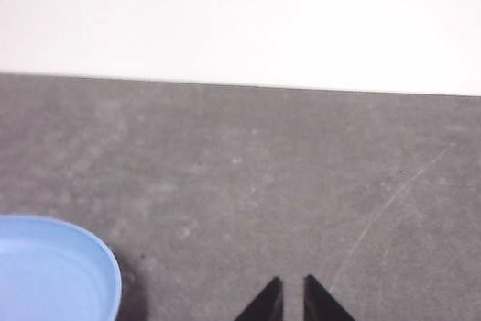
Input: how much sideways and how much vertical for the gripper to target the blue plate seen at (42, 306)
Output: Left by 165 mm; down by 98 mm
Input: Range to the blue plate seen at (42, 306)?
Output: About 274 mm
